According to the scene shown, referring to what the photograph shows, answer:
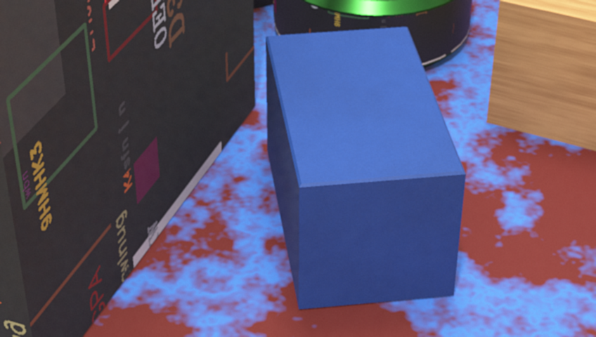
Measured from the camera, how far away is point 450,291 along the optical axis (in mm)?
425

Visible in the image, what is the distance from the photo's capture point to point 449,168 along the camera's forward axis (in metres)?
0.397

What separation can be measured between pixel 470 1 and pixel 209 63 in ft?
0.449

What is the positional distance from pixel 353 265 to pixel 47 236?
0.324ft

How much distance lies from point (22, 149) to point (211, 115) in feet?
0.437

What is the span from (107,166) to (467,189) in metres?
0.142

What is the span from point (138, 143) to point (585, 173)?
17.0cm

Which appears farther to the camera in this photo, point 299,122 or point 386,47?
point 386,47

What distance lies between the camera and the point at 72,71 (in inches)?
14.35

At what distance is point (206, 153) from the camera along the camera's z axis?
18.79 inches

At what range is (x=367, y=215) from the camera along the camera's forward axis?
40.1 cm

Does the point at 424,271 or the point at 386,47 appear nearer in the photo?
the point at 424,271

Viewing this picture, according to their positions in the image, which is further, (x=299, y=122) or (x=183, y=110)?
(x=183, y=110)

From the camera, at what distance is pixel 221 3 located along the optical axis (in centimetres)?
45.8

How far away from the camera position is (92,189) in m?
0.393

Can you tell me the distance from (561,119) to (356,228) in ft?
0.414

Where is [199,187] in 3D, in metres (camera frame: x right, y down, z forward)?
(-0.036, 0.007, 0.474)

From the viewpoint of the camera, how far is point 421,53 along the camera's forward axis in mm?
529

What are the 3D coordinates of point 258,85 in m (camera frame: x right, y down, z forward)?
(-0.016, -0.034, 0.529)

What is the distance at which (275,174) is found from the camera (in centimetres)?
46.4

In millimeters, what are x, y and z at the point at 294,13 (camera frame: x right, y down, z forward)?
(-1, -64, 531)
